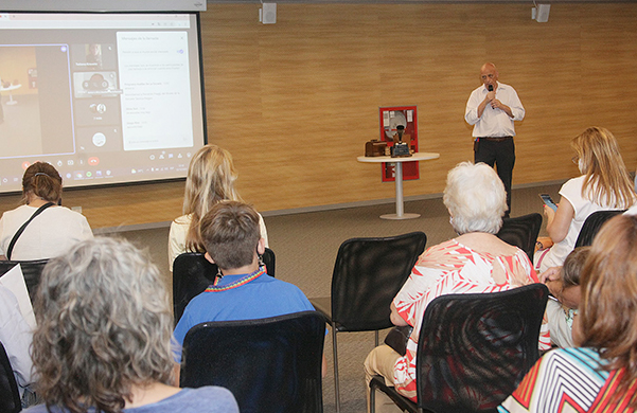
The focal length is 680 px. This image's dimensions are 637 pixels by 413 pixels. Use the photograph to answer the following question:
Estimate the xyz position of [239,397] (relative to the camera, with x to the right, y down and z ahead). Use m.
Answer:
(-0.24, 0.57, 2.01)

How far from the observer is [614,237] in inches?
52.6

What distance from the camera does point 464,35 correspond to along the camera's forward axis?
1035 centimetres

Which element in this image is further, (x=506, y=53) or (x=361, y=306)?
(x=506, y=53)

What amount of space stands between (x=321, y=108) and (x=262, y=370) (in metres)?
7.79

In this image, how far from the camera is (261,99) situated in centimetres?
921

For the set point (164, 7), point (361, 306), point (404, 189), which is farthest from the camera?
point (404, 189)

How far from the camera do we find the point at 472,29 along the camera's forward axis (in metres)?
10.4

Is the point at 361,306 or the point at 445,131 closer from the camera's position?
the point at 361,306

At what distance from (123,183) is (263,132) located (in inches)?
79.2

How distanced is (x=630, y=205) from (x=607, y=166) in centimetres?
23

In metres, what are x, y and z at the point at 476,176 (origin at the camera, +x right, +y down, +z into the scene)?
(0.58, -0.11, 2.50)

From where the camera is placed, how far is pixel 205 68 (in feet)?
29.0

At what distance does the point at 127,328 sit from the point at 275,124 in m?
8.18

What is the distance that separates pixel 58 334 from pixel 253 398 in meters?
0.90

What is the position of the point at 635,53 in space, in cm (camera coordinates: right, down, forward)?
(534, -258, 1163)

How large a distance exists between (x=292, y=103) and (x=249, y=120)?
2.15ft

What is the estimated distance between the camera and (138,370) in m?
1.25

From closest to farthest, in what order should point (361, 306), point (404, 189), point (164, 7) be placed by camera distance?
point (361, 306), point (164, 7), point (404, 189)

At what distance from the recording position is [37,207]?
141 inches

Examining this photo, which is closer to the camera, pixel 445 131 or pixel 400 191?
pixel 400 191

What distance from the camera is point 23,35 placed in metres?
7.69

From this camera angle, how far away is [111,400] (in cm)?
120
